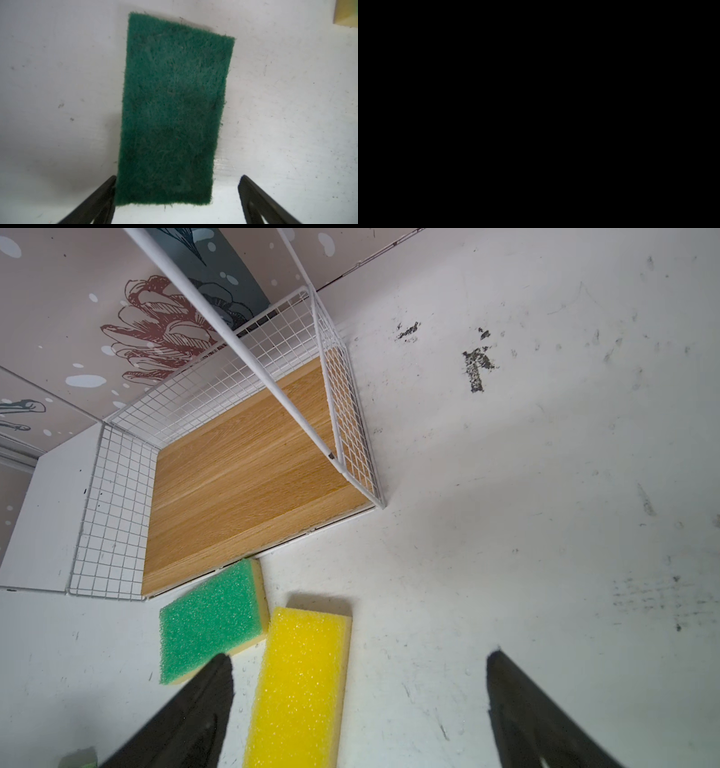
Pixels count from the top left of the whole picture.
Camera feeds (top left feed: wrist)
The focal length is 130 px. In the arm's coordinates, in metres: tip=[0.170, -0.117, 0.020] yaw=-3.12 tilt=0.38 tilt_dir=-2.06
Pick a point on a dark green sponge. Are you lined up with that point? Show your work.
Dark green sponge: at (172, 108)
Spot straight below the gripper: (173, 169)
Gap right in the picture ≈ -0.004 m
Gap up in the picture ≈ 0.052 m
Picture right, in the arm's axes = (cos(yaw), sin(yaw)) = (cos(-3.12), sin(-3.12)) = (-1.000, -0.022)
Picture up, in the arm's axes = (-sin(yaw), cos(yaw)) = (0.022, -1.000)
Move = gap right · picture right + gap up · picture up = -0.004 · (-1.000, -0.022) + 0.052 · (0.022, -1.000) = (0.005, -0.052) m
New position = tip + move = (0.170, -0.117) + (0.005, -0.052) = (0.175, -0.169) m
Distance to move = √(0.005² + (-0.052)²) = 0.052 m
Lined up (within 0.02 m)? 0.052 ≥ 0.02, so no
